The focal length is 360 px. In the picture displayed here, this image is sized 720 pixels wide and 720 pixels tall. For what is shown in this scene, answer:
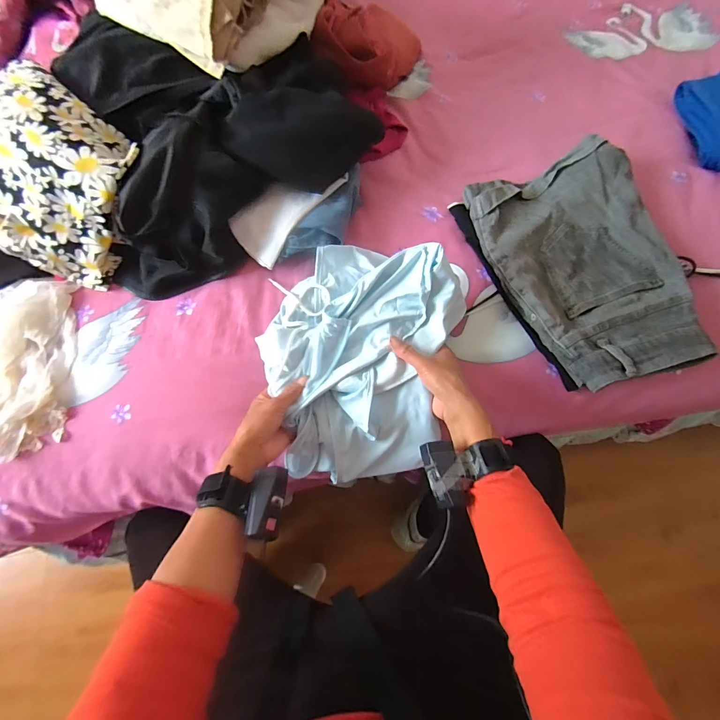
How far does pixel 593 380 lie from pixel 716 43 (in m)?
0.882

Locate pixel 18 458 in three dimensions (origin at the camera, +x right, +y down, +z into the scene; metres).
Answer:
(-0.468, 0.135, 0.493)

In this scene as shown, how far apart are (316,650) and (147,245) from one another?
57.3 cm

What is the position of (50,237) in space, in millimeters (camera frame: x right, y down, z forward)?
(-453, -179, 527)

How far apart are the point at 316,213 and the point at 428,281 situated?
8.21 inches

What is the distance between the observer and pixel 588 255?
0.535m

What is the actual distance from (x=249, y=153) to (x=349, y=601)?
0.633m

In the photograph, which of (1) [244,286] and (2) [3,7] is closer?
(1) [244,286]

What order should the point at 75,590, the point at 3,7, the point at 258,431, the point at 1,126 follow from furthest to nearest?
the point at 75,590, the point at 3,7, the point at 1,126, the point at 258,431

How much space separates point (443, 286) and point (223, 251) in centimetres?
32.3

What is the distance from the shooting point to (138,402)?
1.629 ft

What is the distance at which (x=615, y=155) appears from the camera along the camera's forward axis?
0.558 meters

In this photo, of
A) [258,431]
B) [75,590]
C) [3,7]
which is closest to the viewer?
[258,431]

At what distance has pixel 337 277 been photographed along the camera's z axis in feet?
1.721

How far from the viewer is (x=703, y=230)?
564 millimetres

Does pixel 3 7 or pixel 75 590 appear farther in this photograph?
pixel 75 590

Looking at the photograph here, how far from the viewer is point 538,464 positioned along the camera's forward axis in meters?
0.558

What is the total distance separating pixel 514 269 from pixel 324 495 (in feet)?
2.384

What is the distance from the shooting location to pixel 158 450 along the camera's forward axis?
19.28 inches

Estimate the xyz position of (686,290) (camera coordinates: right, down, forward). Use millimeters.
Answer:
(437, -93, 482)

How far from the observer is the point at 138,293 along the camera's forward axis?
54.4 centimetres

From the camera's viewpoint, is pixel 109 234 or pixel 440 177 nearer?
pixel 109 234

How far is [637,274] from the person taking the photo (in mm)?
501
